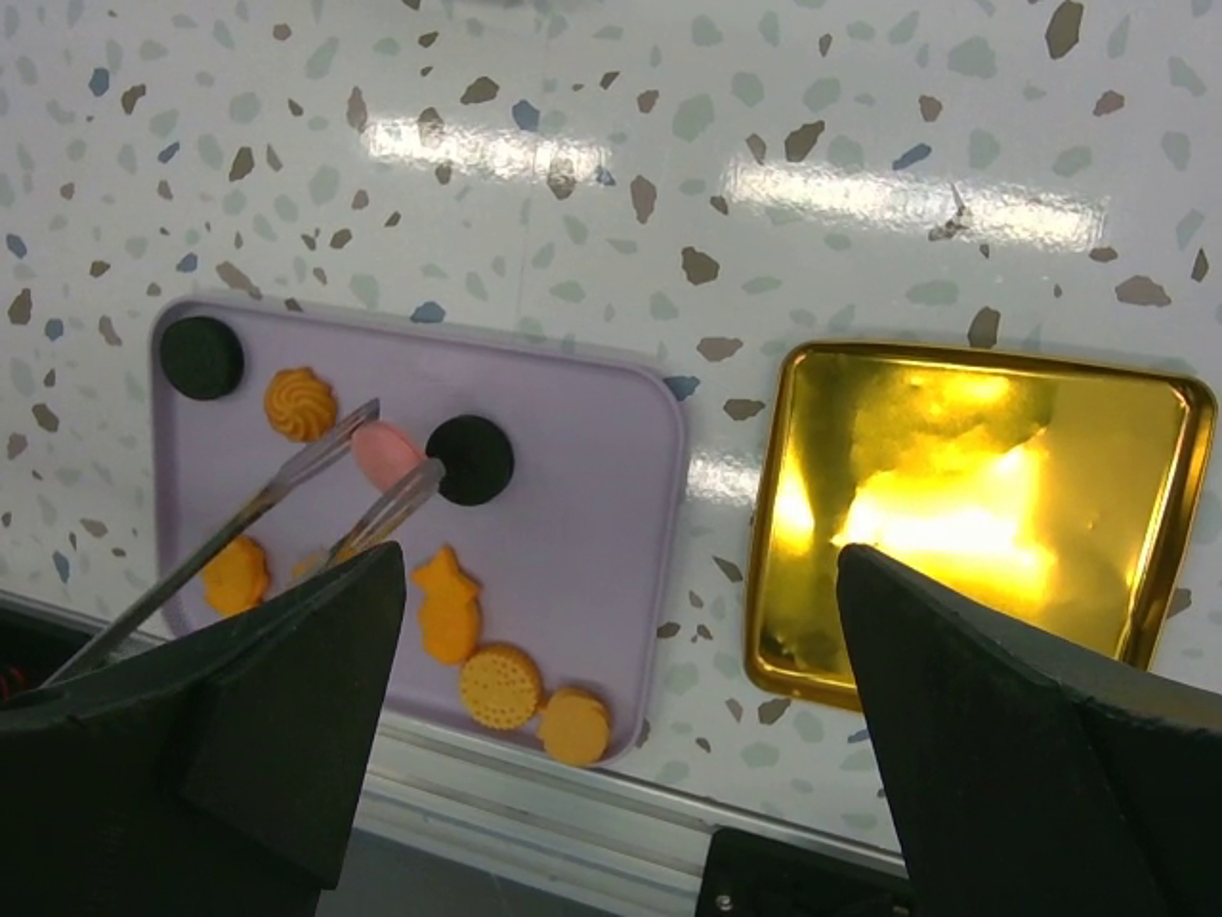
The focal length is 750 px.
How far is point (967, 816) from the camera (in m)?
0.093
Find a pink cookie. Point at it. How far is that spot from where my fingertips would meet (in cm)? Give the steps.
Where the fingertips would meet: at (619, 560), depth: about 14.9 cm
Pink cookie: at (384, 453), depth: about 36.4 cm
Ahead = object depth - fingertip depth = 36.4 - 14.9 = 21.5 cm
Right of the fingertips: about -11.6 cm
Down from the fingertips: about -2.6 cm
Distance = sqrt(ahead^2 + right^2 + down^2) = sqrt(21.5^2 + (-11.6)^2 + (-2.6)^2) = 24.6 cm
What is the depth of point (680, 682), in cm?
39.7
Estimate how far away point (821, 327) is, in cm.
34.0
